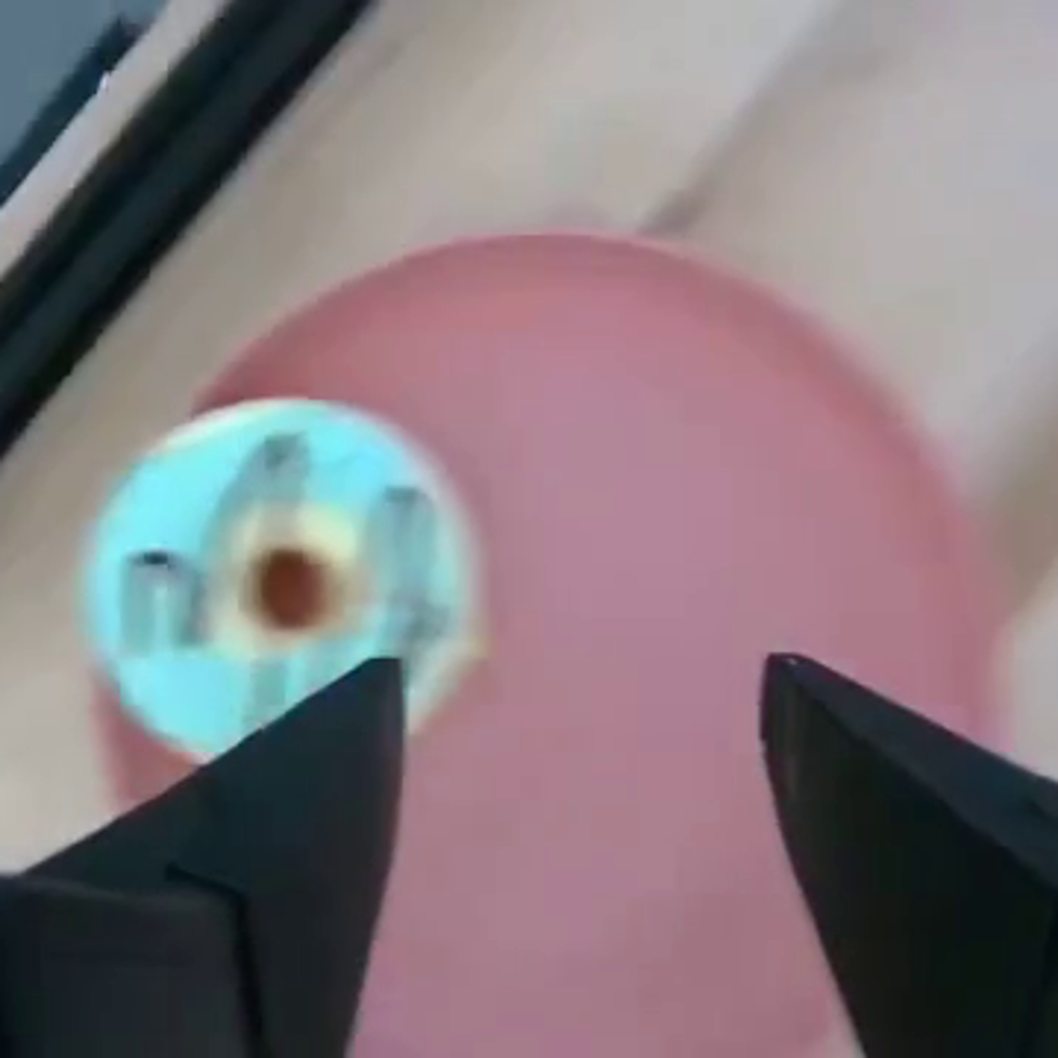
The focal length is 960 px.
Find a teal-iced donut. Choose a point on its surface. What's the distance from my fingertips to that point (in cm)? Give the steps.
Where the fingertips would meet: pixel (592, 706), depth ≈ 11.0 cm
Teal-iced donut: pixel (277, 574), depth ≈ 20.4 cm
Ahead = object depth - fingertip depth = 20.4 - 11.0 = 9.4 cm
Right of the fingertips ≈ -5.8 cm
Down from the fingertips ≈ -1.2 cm
Straight-line distance = √(ahead² + right² + down²) = √(9.4² + (-5.8)² + (-1.2)²) = 11.1 cm
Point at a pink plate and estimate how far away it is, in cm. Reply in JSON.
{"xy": [736, 530], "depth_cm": 22.7}
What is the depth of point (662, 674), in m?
0.23
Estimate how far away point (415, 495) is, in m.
0.20
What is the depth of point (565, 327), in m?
0.22
